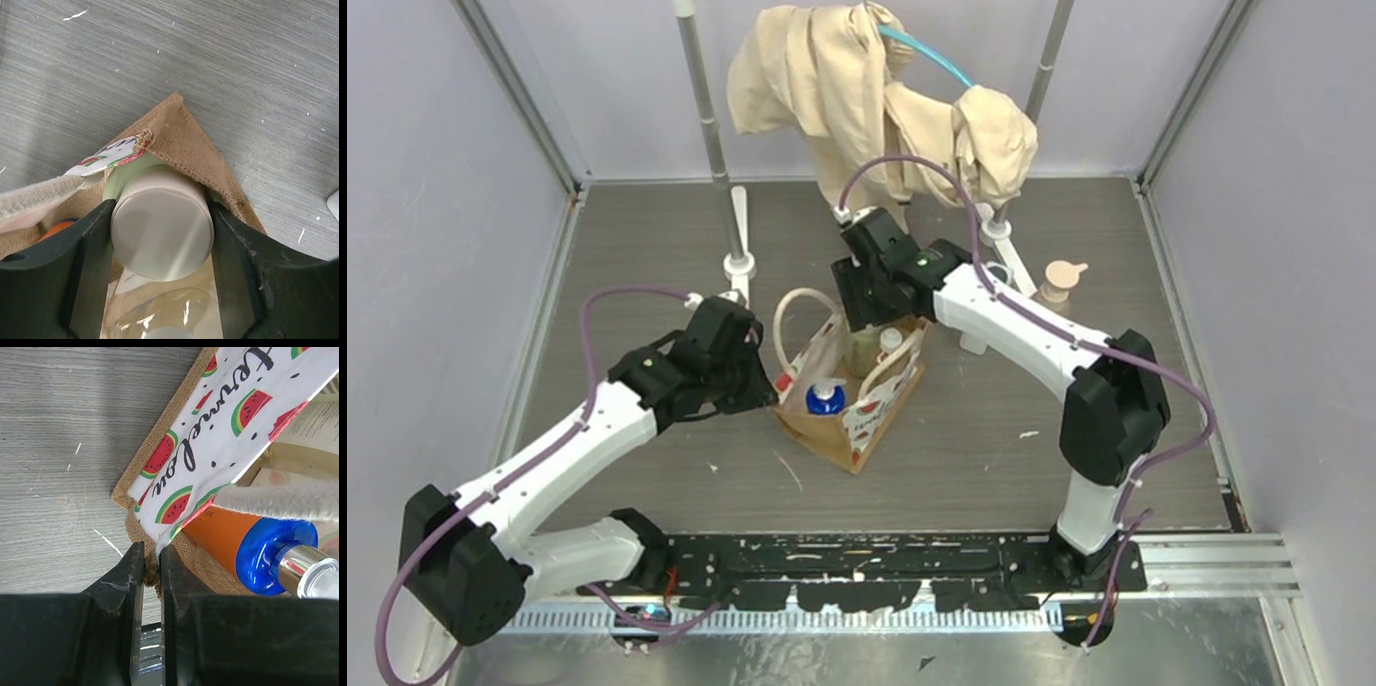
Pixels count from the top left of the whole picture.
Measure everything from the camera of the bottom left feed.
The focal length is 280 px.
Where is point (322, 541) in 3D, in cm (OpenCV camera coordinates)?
(10.8, 1.8, 19.9)

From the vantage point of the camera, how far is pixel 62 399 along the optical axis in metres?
0.208

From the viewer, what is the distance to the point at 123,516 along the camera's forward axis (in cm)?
26.2

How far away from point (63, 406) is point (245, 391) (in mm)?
140

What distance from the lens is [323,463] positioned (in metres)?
0.199

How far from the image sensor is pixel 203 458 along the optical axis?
0.487ft

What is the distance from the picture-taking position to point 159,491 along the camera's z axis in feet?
0.571

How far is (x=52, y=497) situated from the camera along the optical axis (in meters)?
0.229

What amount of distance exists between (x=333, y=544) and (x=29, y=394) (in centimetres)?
24.4

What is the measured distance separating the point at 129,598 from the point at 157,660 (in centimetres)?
30.9

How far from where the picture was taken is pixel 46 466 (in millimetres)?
218

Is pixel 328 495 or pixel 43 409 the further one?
pixel 43 409

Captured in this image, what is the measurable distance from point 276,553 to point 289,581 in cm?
1.8

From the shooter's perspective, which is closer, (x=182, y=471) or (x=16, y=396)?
(x=182, y=471)

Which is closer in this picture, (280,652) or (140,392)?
(280,652)

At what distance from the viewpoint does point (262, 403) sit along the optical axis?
132mm

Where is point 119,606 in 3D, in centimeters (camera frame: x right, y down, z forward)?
(-1.2, 2.1, 6.4)

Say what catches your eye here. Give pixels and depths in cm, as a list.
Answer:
- blue-capped bottle [270,553]: 15.4 cm
- canvas bag [189,467]: 15.5 cm
